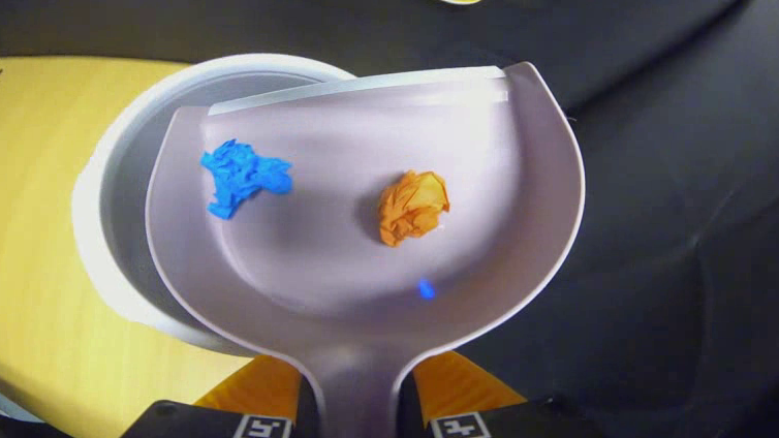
Q: Jaw opening for the crumpled orange paper ball located at (413, 206)?
A: ~1.4 in
Q: Estimate how far from the lens the crumpled blue paper scrap located at (241, 177) is.
A: ~6.7 in
Q: Please estimate how far the crumpled blue paper scrap located at (241, 177) lies from the pale lilac dustpan located at (313, 263).
A: ~2.6 in
